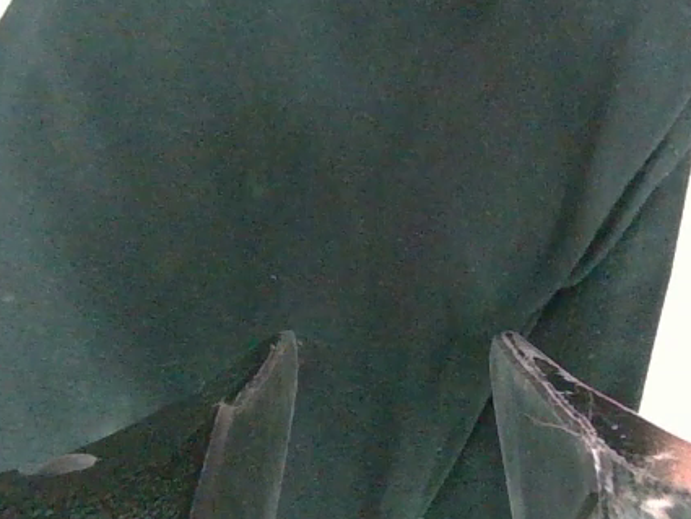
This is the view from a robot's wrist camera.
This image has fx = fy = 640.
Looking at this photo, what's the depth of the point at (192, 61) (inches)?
Depth: 6.2 in.
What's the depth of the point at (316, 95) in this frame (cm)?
Approximately 15.2 cm.
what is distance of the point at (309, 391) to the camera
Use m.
Roughly 0.152 m from the viewpoint.
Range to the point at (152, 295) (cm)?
Depth: 15.2 cm.
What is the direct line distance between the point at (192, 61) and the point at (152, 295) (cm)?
Roughly 5.7 cm in a straight line.
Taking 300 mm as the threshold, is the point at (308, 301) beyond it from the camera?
No.
